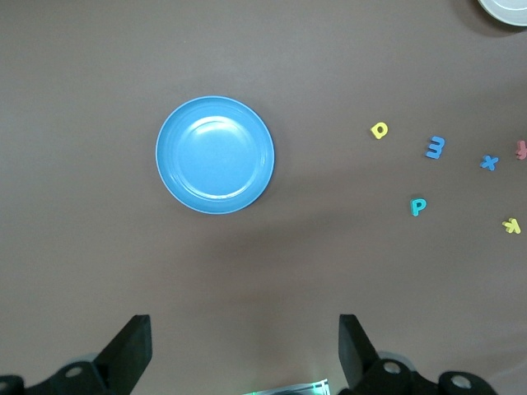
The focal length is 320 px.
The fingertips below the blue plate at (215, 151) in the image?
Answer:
yes
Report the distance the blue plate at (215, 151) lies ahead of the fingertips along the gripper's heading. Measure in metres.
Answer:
0.395 metres
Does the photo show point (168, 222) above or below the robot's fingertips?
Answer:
above
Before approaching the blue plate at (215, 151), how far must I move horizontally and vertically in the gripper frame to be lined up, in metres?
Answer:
0.077 metres left; 0.113 metres up
